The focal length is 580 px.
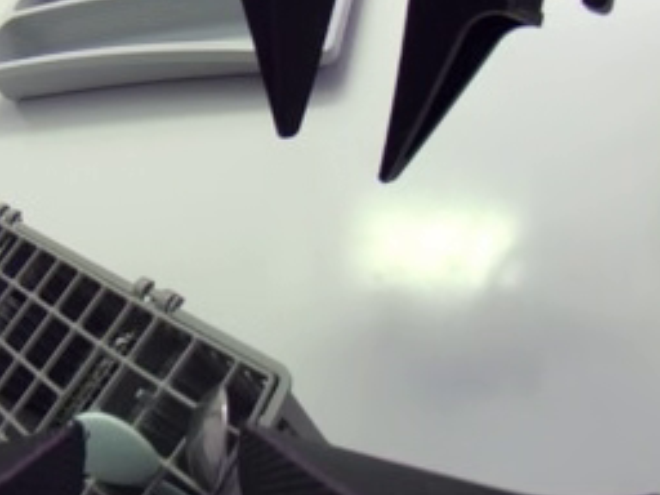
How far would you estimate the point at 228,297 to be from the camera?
32.5 cm

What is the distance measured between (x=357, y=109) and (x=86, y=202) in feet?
0.669

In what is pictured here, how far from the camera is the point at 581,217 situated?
0.303m

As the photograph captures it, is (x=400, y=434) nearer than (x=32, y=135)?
Yes

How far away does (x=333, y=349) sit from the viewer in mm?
296

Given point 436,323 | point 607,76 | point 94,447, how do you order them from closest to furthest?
point 94,447, point 436,323, point 607,76

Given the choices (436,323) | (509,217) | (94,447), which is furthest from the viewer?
(509,217)

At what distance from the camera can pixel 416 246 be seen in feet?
1.039

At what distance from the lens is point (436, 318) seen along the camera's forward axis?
0.959 ft

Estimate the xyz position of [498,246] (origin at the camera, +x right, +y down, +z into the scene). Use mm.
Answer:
(92, -2, 306)

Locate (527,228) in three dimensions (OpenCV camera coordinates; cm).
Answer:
(10.9, -1.1, 30.7)

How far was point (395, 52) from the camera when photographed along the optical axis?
401 millimetres

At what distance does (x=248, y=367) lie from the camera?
0.549 feet

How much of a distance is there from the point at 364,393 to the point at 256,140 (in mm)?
189

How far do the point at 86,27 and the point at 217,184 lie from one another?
9.94 inches

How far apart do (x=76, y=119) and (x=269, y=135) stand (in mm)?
189

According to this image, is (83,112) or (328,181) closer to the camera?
(328,181)

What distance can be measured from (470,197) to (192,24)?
28.9 centimetres

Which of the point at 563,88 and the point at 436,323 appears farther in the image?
the point at 563,88

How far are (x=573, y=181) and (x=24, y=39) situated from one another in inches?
20.03

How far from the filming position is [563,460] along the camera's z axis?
24.2cm

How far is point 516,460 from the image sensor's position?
247 mm

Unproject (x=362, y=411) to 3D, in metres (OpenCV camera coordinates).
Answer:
(0.018, 0.078, 0.275)
